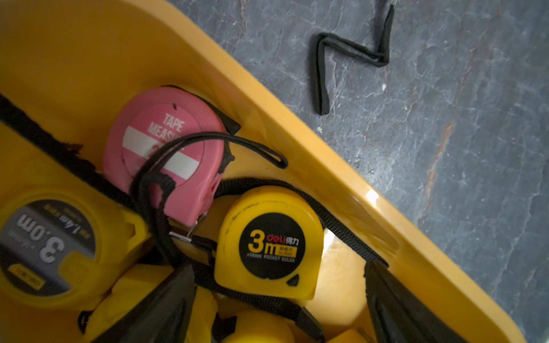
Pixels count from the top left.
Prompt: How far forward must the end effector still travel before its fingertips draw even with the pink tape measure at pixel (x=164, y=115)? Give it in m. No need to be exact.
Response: Roughly 0.03 meters.

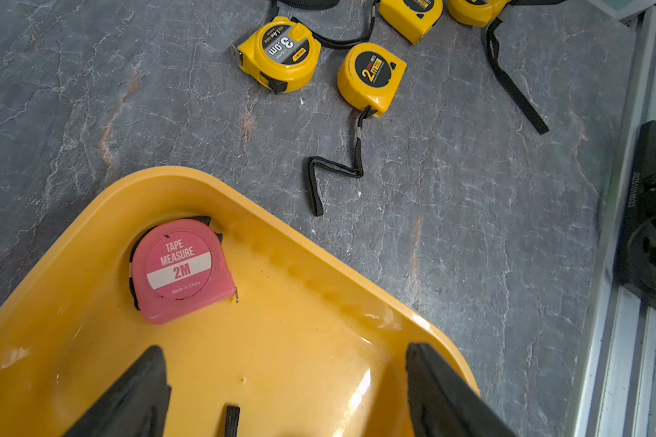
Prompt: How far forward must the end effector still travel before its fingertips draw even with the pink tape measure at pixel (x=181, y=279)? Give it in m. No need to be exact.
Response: Roughly 0.10 meters.

